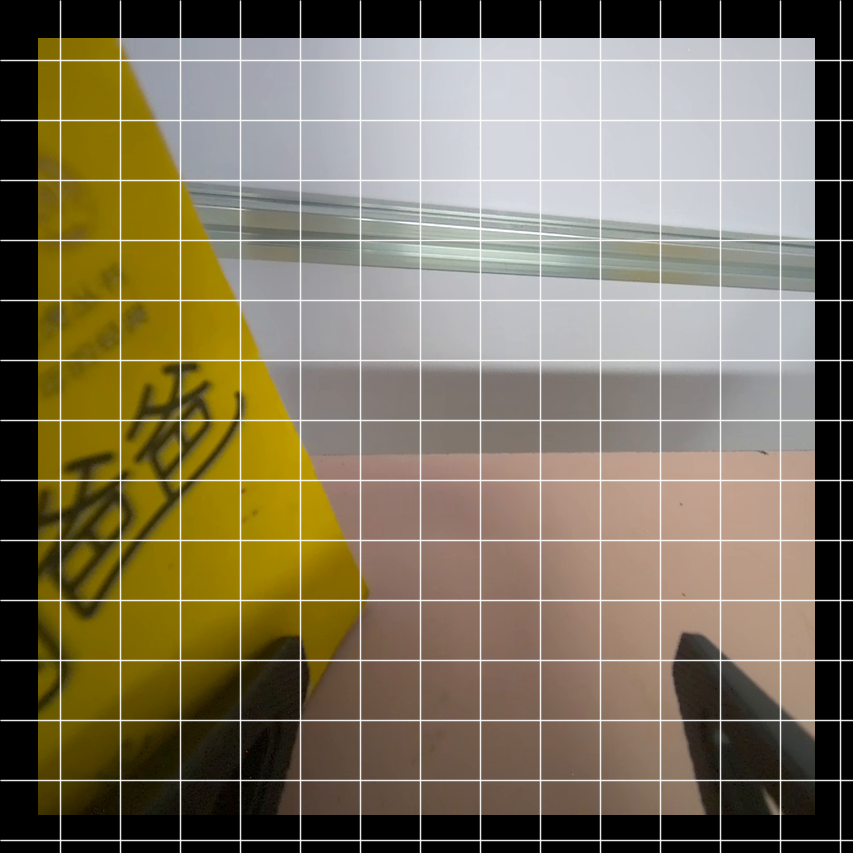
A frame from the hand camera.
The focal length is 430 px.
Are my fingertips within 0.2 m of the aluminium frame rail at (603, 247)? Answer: no
